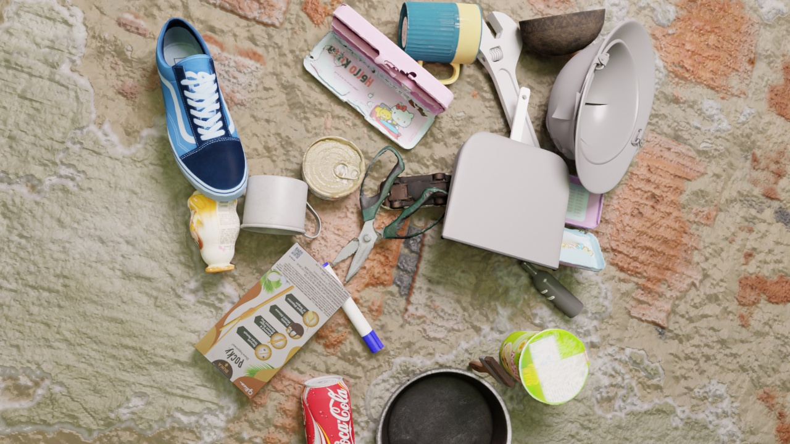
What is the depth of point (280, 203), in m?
0.72
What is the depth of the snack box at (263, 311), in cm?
75.2
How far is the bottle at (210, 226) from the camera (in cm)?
74.0
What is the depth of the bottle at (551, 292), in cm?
84.4
